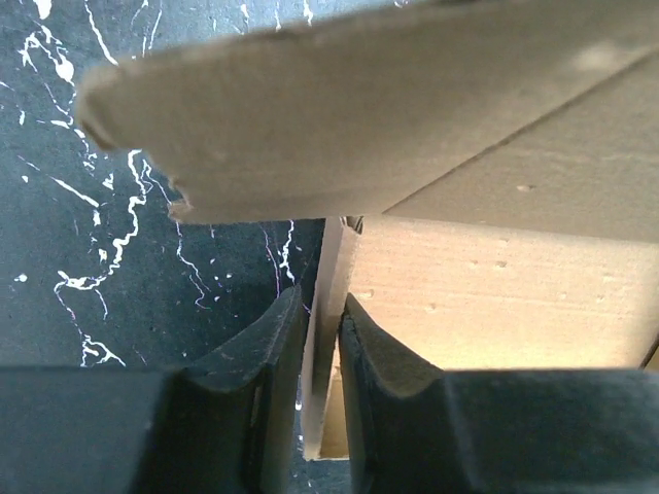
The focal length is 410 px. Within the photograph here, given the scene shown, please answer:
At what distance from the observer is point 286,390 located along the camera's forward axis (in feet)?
0.28

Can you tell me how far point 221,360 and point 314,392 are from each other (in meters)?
0.06

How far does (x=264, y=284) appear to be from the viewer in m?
0.18

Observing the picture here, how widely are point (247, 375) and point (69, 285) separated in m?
0.13

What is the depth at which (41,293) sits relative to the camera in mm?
161

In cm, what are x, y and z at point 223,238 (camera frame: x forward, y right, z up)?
(16.8, -4.1, 0.5)

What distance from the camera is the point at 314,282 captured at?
0.18 meters

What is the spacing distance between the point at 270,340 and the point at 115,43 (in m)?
0.13

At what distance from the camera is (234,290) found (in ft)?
0.57

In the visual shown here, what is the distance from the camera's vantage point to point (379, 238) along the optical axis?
15.5 centimetres

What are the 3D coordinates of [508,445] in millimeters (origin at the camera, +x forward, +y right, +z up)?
(30, 14, -15)

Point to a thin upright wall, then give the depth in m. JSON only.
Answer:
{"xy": [326, 340], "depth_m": 0.128}

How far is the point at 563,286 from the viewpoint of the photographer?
15.9 centimetres

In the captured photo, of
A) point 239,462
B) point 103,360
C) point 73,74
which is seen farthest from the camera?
point 103,360

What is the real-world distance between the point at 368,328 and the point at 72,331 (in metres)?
0.13

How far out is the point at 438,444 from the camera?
0.03m

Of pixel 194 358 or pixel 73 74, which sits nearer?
pixel 73 74

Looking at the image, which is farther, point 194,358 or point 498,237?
point 194,358
